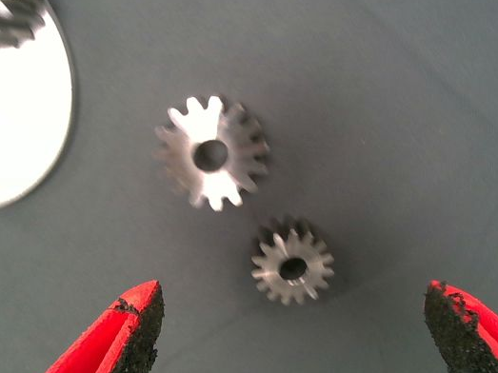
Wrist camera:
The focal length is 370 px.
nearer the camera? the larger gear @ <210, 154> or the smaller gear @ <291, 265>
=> the larger gear
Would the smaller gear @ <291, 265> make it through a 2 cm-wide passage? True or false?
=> false
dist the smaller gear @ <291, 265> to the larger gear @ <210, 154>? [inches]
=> approximately 2.9 in
